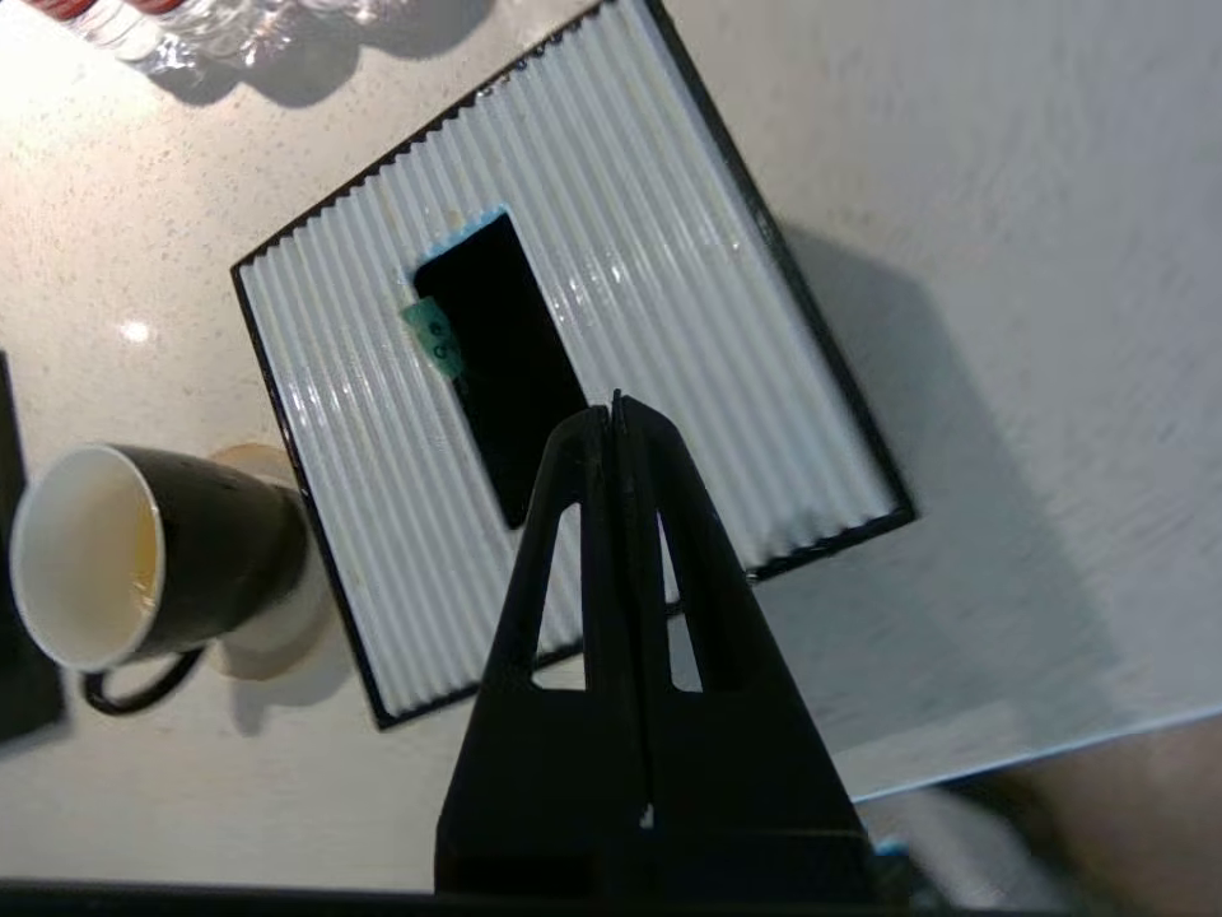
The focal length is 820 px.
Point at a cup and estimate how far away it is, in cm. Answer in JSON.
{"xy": [161, 543], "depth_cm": 30.9}
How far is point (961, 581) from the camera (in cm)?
28.2
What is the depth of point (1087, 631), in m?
0.266
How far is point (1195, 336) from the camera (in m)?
0.259
